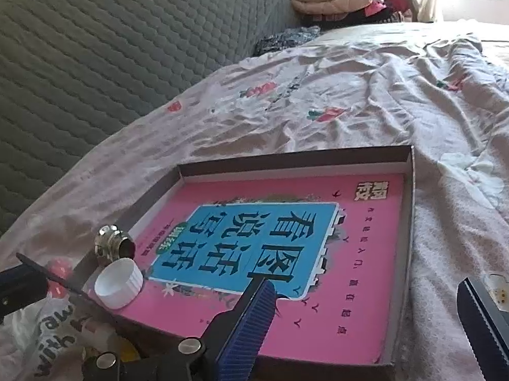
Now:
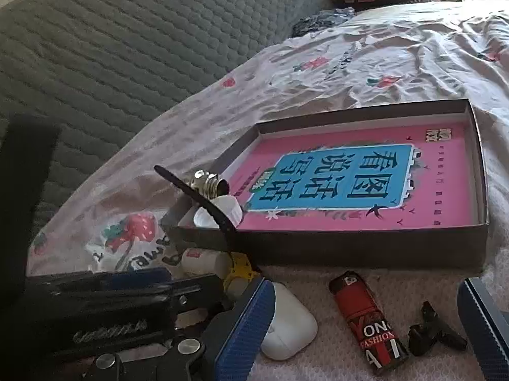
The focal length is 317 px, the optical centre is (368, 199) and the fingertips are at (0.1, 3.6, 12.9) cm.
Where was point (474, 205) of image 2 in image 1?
[391, 309]
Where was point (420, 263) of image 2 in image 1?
out of view
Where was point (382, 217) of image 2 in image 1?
[279, 312]
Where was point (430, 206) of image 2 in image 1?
[339, 302]
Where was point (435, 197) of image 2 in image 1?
[347, 288]
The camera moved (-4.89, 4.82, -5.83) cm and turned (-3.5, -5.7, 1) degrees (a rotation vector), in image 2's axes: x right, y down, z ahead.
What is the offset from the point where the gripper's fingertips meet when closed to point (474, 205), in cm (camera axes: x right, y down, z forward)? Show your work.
Match in image 1: (391, 309)
Lens distortion: small
Corrected for the turn = (391, 309) rotated by (3.5, 5.7, -1) degrees = (424, 288)
Disparity in y = 288 - 205 = 83 px
Pixels from centre = 288 - 199 = 89 px
Depth = (focal length * move down - pixels from centre * move ahead) / disparity = (317 * 4.82 - 89 * (-5.83)) / 83 = (1527.94 - (-518.87)) / 83 = 2046.81 / 83 = 24.7 cm
Right of the camera: about 8.6 cm
Down from the camera: about 0.4 cm
From the fingertips = (right, down, depth) - fingertips = (8.6, 0.4, 24.7) - (0.1, 3.6, 12.9) = (8.5, -3.2, 11.8) cm
Between the fingers? no
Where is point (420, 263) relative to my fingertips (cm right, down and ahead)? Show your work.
Match in image 1: out of view, so can't triangulate
Depth by eye: about 21.4 cm
Right of the camera = (x - centre x) * depth / focal length = (420 - 368) * 21.4 / 317 = 3.5 cm
Down from the camera = (y - centre y) * depth / focal length = (263 - 199) * 21.4 / 317 = 4.3 cm
From the fingertips = (right, down, depth) - fingertips = (3.5, 4.3, 21.4) - (0.1, 3.6, 12.9) = (3.4, 0.7, 8.5) cm
Between the fingers? no
